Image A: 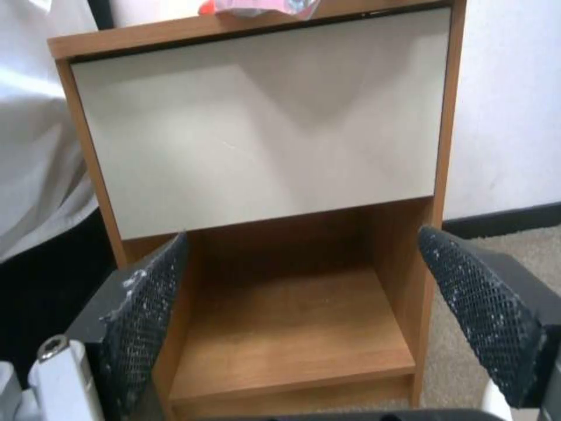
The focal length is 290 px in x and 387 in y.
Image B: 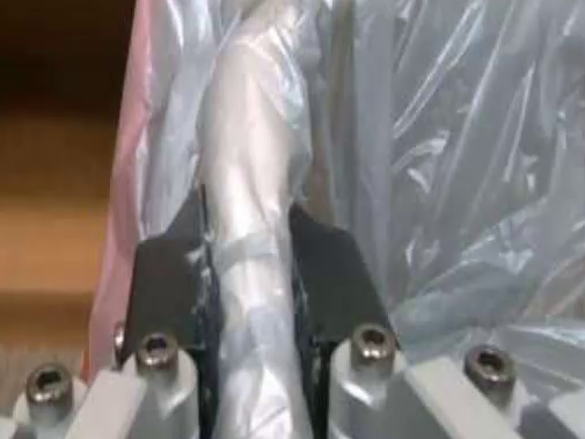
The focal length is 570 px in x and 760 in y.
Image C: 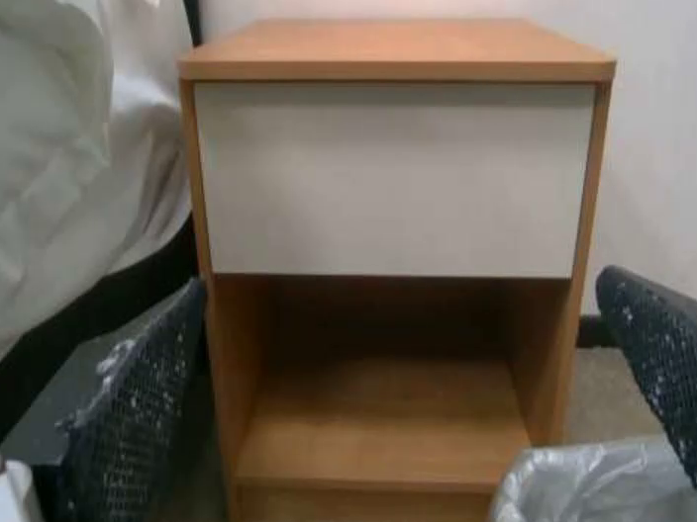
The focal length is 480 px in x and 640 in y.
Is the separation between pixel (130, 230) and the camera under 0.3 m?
No.
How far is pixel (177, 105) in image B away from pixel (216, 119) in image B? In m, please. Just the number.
0.023
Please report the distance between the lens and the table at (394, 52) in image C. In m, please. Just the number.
0.458
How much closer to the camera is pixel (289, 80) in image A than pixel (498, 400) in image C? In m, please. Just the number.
0.398
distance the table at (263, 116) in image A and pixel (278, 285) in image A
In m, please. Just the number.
0.343
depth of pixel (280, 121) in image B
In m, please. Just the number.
0.135
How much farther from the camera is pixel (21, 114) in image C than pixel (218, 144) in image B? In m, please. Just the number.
0.139
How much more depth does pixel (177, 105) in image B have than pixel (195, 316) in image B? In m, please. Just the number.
0.043
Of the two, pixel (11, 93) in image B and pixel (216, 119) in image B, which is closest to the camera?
pixel (216, 119) in image B
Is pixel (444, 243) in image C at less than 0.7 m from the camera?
Yes.
